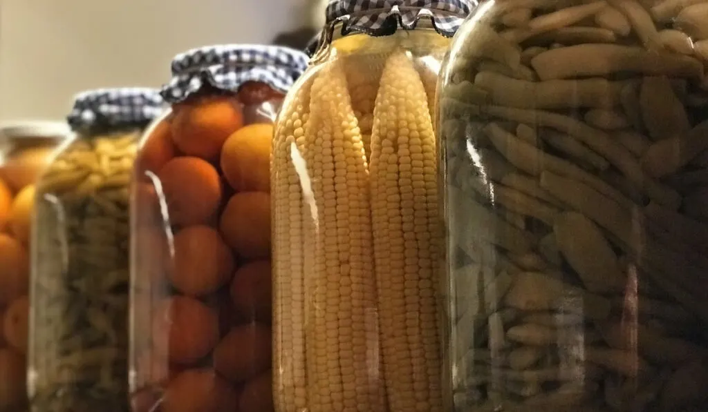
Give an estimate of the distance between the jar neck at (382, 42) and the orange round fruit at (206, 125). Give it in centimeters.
17.7 centimeters

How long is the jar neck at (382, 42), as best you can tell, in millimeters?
99 millimeters

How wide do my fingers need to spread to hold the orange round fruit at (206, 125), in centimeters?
6.1 centimeters

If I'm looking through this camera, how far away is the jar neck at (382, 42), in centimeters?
93.2 centimeters

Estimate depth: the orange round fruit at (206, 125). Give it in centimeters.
102.5 centimeters

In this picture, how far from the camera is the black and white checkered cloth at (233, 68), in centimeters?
106.3 centimeters

